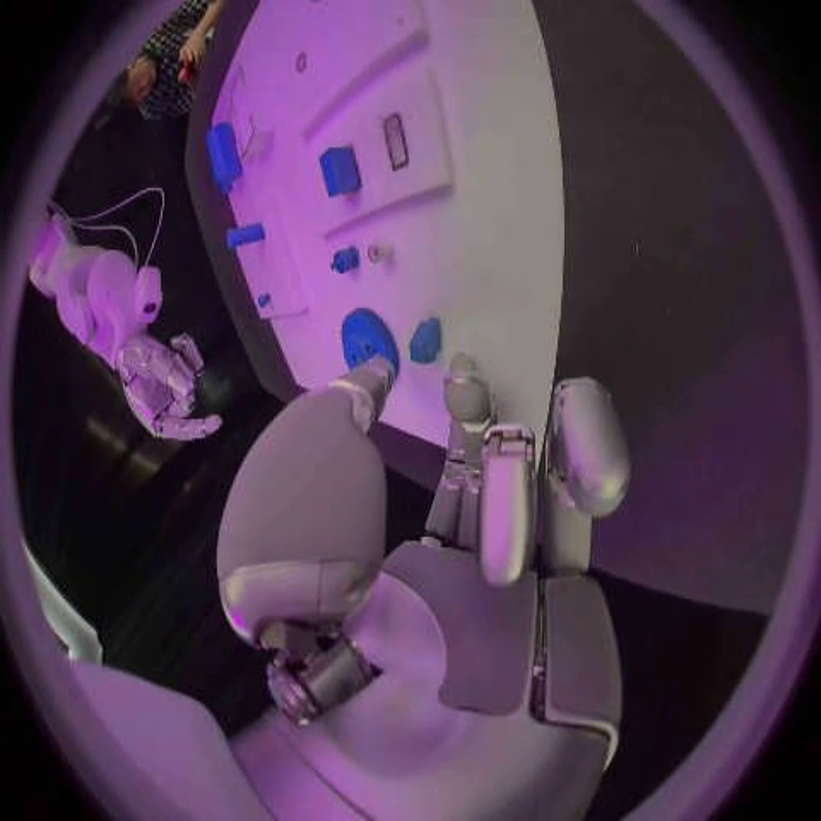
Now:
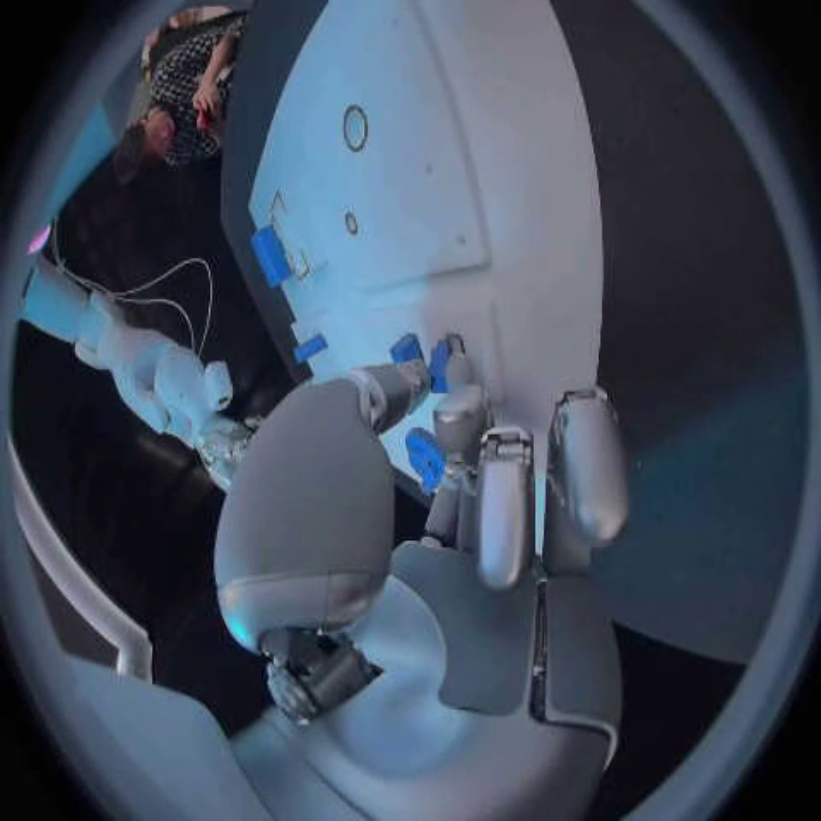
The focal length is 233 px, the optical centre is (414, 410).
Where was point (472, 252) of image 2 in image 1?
[413, 29]
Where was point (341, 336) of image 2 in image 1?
[279, 217]
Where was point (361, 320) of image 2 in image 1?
[300, 178]
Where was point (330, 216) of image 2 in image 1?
[285, 71]
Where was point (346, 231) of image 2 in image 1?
[296, 77]
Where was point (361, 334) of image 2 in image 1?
[298, 197]
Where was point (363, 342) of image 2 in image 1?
[299, 208]
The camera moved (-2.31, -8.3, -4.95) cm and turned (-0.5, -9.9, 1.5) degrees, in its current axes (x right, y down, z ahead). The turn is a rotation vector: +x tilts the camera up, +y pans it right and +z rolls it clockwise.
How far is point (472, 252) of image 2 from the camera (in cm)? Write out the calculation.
Match in image 1: (413, 29)
Lens distortion: too large to triangulate
Depth ≈ 9.7 cm
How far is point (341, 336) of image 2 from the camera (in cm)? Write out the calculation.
Match in image 1: (279, 217)
Lens distortion: too large to triangulate
Depth ≈ 24.0 cm
